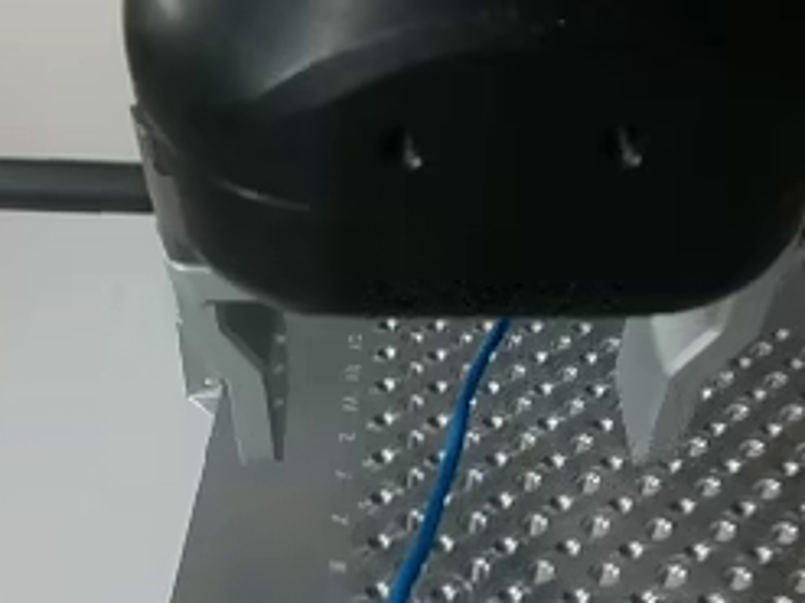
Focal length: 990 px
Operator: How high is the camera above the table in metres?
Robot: The lens's height over the table is 0.240 m.
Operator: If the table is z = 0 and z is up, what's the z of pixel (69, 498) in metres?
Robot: Measured up from the table, pixel (69, 498) is at 0.000 m.
